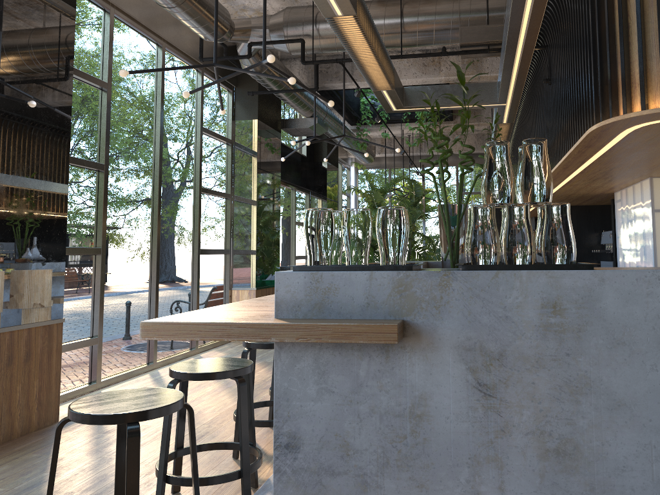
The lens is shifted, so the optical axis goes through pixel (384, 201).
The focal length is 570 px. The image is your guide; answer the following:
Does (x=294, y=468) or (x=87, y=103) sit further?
(x=87, y=103)

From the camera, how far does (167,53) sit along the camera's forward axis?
689 centimetres

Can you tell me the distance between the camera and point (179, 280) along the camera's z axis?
706 cm

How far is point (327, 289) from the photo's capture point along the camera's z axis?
6.02ft

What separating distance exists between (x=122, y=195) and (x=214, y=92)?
2665 mm

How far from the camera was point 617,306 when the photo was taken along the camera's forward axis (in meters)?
1.69

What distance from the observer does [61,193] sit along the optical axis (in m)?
4.47

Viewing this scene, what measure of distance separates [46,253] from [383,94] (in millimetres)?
2792

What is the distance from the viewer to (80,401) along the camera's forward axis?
2201 mm

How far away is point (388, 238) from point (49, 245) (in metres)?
3.57

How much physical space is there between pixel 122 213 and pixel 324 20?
2.95 m

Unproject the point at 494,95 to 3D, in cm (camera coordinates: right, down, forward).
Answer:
(78, -75, 405)

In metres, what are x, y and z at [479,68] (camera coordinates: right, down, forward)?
(1.46, -2.05, 8.82)

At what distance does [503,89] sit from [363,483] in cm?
267

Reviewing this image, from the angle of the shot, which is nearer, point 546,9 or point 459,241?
point 459,241

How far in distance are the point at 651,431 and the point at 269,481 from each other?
6.26 ft

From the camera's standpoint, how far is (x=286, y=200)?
11096 millimetres

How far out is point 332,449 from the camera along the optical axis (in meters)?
1.79

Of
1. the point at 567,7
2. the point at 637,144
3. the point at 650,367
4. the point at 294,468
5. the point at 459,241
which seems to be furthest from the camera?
the point at 567,7

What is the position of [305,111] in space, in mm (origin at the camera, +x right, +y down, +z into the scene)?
(-1258, -1432, 9051)

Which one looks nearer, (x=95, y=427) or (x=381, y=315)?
(x=381, y=315)

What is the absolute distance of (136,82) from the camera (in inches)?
247

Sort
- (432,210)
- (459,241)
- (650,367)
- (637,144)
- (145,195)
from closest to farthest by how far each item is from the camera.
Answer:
(650,367), (459,241), (637,144), (145,195), (432,210)
